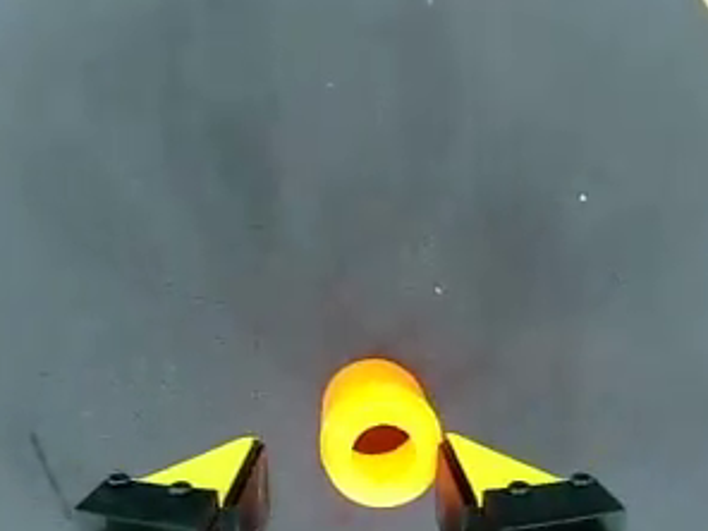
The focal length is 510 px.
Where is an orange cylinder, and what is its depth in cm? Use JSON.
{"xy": [379, 443], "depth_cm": 10.8}
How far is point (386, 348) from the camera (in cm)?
15.8
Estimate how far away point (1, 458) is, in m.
0.145
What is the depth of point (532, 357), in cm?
16.0
